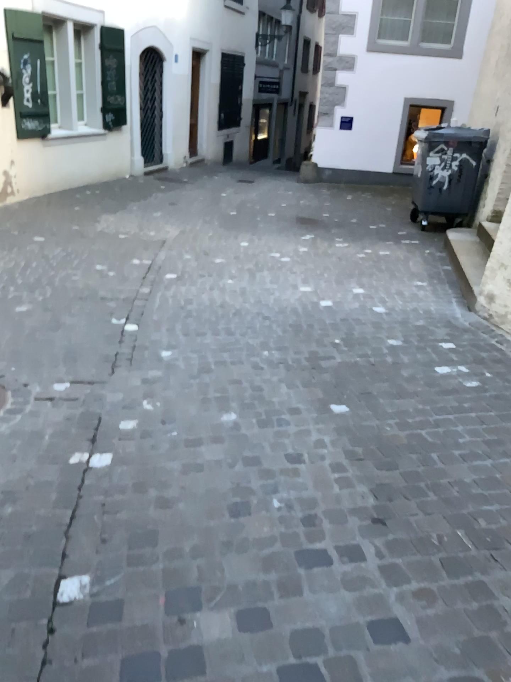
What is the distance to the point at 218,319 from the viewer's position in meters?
4.33

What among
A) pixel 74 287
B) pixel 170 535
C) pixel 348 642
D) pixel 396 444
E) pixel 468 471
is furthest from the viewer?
pixel 74 287

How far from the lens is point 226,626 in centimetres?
160

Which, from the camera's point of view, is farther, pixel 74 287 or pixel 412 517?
pixel 74 287

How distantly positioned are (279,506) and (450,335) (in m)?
2.36

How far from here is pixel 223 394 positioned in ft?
10.2

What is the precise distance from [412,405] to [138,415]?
141 cm

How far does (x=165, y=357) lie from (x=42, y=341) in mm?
875

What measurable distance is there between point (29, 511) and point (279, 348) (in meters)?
2.03

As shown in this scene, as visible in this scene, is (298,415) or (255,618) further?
(298,415)

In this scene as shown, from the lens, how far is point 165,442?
2.62 m

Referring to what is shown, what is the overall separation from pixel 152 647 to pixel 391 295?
392 centimetres

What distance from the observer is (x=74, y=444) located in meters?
2.58

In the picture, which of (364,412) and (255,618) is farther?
(364,412)

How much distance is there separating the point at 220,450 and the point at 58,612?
104 cm

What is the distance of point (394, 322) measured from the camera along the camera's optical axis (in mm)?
4285

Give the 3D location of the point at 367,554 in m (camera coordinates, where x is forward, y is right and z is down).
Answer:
(1.88, 0.37, 0.73)

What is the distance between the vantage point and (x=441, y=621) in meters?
1.61

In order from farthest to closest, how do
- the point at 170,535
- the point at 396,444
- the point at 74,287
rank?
the point at 74,287, the point at 396,444, the point at 170,535

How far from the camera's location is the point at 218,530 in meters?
2.01

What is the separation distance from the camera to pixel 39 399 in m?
3.00

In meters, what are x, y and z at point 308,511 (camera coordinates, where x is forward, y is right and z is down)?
(2.11, 0.20, 0.66)

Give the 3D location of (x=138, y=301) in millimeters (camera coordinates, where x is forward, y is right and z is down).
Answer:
(4723, -965, -270)
